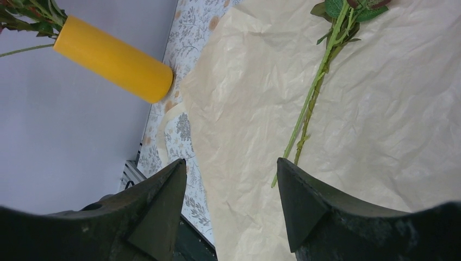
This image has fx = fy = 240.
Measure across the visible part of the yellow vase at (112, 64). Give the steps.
True size ≈ 10.5 cm
Opposite edges: (105, 78), (124, 42)
Size in the image = √((124 − 105)² + (78 − 42)²) = 41 px
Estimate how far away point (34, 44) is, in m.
0.63
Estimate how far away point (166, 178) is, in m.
0.11
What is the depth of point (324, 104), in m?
0.33
